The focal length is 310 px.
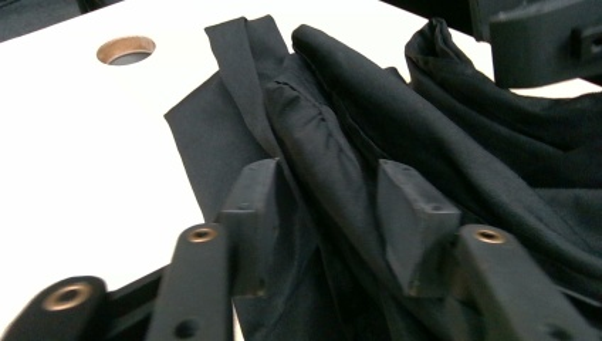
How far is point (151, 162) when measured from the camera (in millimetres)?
197

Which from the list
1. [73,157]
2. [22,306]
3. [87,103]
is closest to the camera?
[22,306]

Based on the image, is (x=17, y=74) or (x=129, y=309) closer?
(x=129, y=309)

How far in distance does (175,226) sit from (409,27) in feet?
0.971

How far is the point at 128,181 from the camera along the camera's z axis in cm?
18.8

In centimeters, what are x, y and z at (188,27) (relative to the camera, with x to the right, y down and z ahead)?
(-11.0, -14.0, 30.0)

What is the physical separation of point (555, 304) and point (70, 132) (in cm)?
26.1

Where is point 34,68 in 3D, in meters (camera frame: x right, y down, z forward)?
(-0.219, -0.084, 0.252)

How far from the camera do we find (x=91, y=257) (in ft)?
0.517

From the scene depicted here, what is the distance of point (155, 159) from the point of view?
19.9 cm

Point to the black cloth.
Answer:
(440, 142)

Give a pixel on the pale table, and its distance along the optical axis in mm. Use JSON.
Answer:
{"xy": [77, 155], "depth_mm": 198}

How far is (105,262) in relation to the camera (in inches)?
6.17

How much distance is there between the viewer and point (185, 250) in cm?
6.5

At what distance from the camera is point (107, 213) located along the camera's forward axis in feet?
0.569

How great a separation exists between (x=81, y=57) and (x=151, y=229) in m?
0.192

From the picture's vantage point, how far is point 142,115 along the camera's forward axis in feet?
0.731

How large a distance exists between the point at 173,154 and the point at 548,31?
7.64 inches

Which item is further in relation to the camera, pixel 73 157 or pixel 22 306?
pixel 73 157
